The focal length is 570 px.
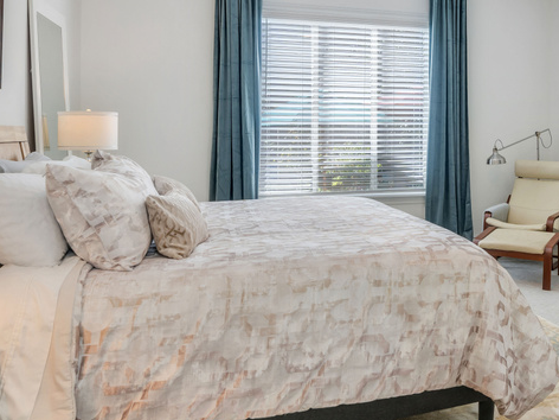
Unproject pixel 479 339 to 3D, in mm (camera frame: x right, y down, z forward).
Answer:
(722, 467, 2004)

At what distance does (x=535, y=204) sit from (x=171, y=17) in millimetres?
3511

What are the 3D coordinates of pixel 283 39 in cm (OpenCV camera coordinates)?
(5, -150, 497)

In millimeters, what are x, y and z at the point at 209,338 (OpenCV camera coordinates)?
(-197, 387, 1887)

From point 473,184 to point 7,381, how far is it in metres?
4.45

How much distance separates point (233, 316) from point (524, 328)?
105 centimetres

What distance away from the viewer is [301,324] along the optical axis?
1933 mm

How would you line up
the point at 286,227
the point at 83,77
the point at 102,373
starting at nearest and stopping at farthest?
the point at 102,373, the point at 286,227, the point at 83,77

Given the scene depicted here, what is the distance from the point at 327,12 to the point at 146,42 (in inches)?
60.4

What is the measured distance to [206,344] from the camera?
1888 mm

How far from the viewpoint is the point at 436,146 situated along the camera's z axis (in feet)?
16.9

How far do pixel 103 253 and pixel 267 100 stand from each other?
325 centimetres

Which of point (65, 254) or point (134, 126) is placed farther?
point (134, 126)

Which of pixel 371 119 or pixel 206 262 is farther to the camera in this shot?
pixel 371 119

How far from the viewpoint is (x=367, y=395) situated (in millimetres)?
1982

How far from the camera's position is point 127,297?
187cm

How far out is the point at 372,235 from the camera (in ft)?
7.64

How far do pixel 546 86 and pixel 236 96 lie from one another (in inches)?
123

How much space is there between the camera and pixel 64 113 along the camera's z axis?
3609 millimetres

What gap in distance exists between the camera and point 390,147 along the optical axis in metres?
5.25

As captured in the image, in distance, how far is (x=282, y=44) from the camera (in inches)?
196

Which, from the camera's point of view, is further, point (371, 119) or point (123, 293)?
point (371, 119)

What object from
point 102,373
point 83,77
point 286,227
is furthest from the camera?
point 83,77
